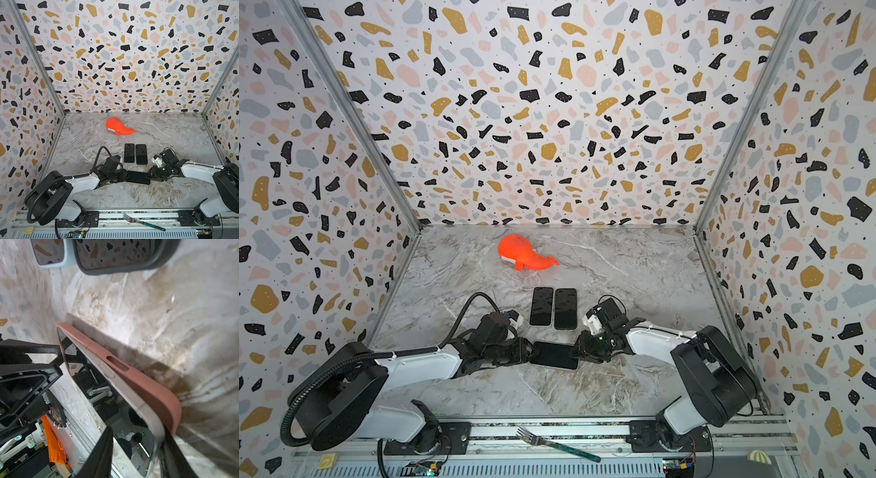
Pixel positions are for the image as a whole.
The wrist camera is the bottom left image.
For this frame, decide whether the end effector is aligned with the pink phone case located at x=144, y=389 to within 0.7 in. no
